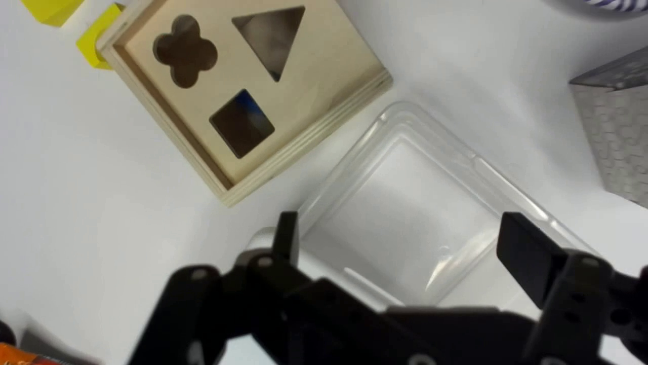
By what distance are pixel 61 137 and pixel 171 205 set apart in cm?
15.0

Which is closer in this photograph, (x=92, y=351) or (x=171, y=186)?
(x=171, y=186)

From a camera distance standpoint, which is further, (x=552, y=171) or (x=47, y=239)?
(x=47, y=239)

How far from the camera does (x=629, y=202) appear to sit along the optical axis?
346 mm

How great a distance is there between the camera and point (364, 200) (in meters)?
0.387

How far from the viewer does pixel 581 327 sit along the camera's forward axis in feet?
0.267

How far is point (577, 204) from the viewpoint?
1.158 ft

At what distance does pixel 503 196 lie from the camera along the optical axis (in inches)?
14.29

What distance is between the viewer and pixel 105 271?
0.467 meters

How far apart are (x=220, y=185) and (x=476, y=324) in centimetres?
20.2

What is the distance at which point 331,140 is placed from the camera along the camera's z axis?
14.89 inches

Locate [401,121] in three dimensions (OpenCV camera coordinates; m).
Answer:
(0.072, -0.060, 0.362)

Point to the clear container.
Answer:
(413,177)

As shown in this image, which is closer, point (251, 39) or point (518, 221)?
point (518, 221)

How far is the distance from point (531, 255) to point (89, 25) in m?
0.453

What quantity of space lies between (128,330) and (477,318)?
0.519 metres

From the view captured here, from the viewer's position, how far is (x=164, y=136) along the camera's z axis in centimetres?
40.6

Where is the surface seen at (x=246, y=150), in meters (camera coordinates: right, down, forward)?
(-0.057, -0.023, 0.260)
